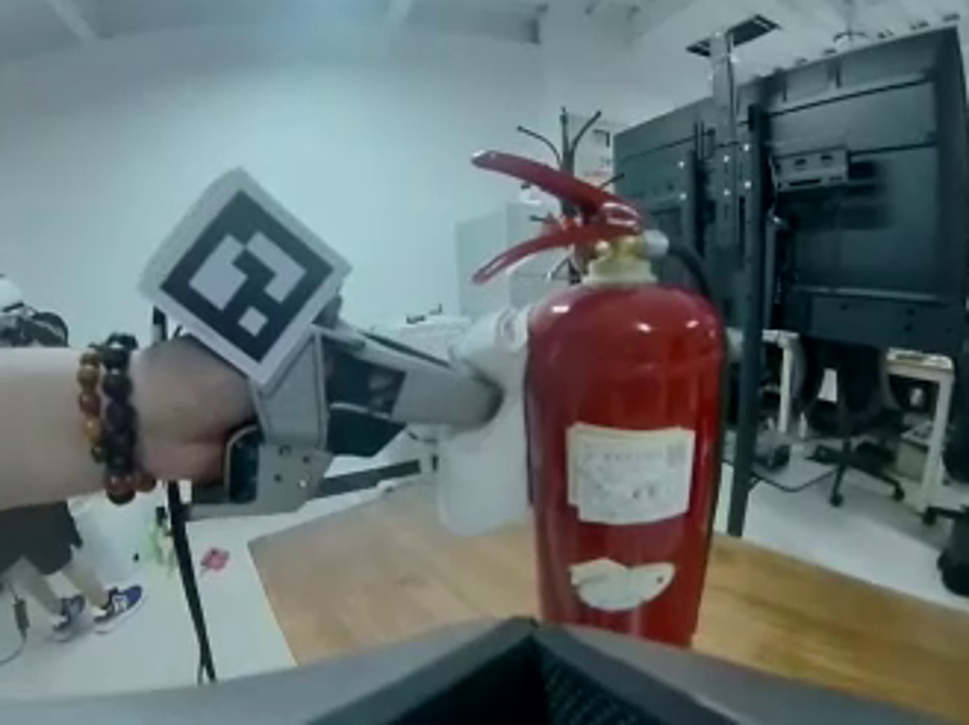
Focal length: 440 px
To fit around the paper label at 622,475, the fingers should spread 7.1 cm.
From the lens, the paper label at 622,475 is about 24.4 cm away.
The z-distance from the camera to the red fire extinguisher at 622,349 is 22.9 cm.
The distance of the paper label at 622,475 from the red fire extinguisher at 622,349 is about 7.1 cm.
